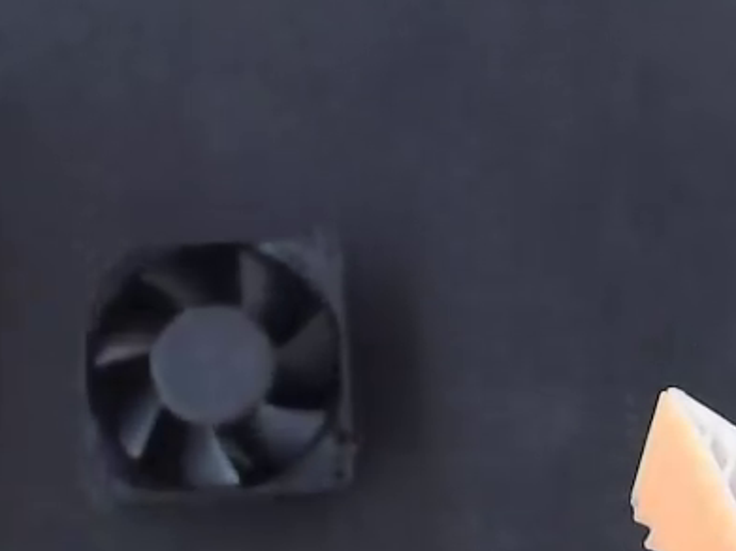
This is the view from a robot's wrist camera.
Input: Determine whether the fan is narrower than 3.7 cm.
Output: no
